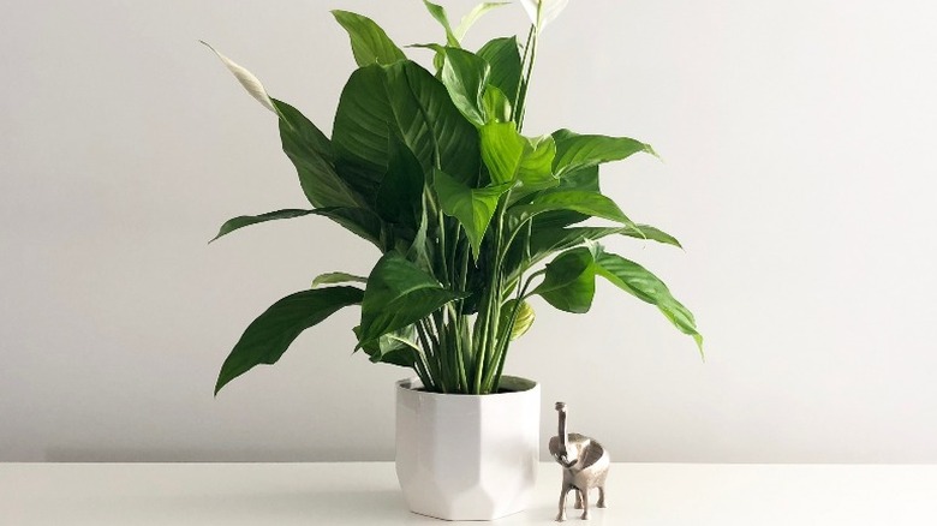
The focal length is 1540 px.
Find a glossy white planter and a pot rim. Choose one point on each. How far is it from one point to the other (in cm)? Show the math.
Glossy white planter: pixel (467, 449), depth ≈ 159.1 cm
Pot rim: pixel (506, 382), depth ≈ 169.6 cm
Offset in the image plane ≈ 7.4 cm
Depth offset = 169.6 - 159.1 = 10.5 cm
Total distance = √(offset in the image plane² + depth offset²) = √(7.4² + 10.5²) = 12.8 cm
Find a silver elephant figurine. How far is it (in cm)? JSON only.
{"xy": [579, 466], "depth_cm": 161.9}
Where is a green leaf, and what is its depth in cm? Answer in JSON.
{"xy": [335, 214], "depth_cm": 159.9}
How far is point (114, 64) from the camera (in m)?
1.917
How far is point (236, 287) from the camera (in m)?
1.941
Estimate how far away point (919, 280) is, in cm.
198.7
